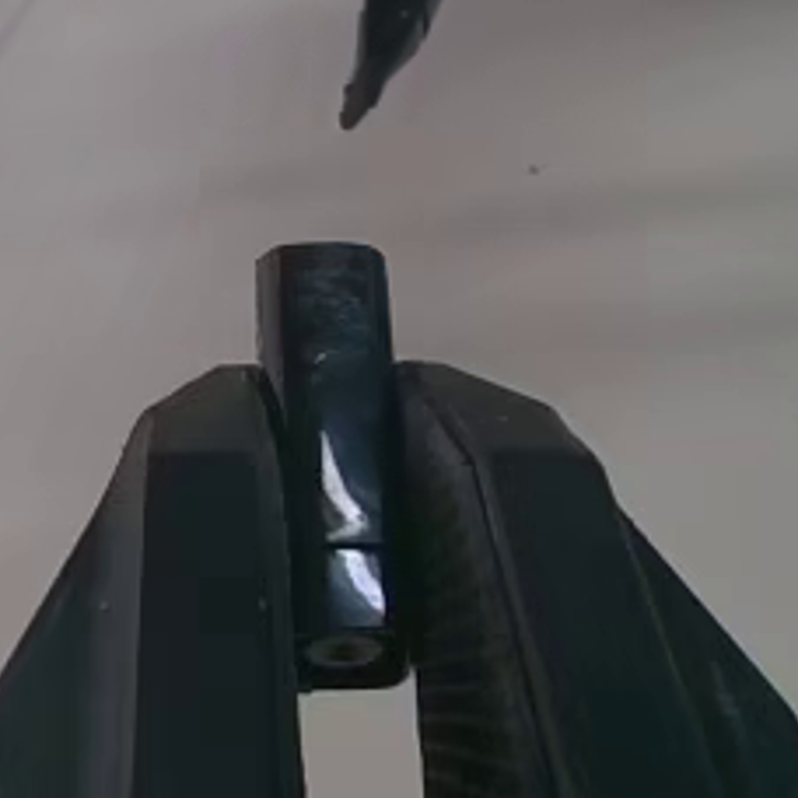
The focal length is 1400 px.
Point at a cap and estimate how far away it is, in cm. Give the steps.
Position in the image: (327, 376)
Edge pixels: (315, 242), (363, 687)
Span in pixels = √((363 - 315)² + (687 - 242)²) = 448 px
Real span ≈ 3.2 cm
Distance = focal length · real span / span in pixels = 1400 · 3.2 / 448 = 10.0 cm
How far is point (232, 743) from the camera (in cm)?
6.2
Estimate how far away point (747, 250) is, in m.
0.24
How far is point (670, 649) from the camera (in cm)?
6.8
